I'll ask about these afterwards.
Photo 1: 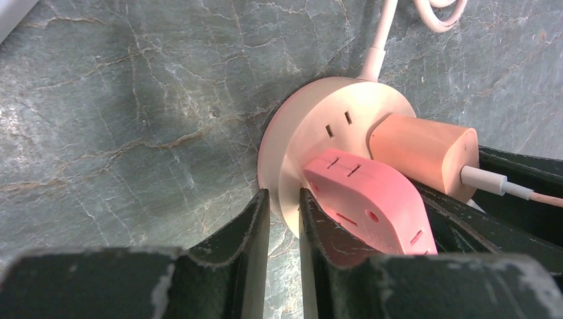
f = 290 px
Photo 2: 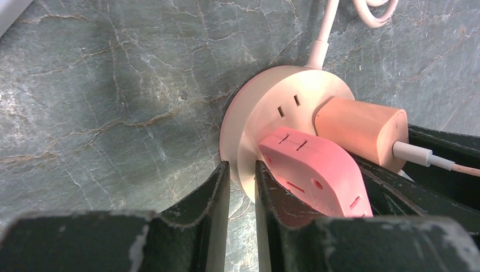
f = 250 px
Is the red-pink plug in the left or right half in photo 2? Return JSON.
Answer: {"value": "right"}
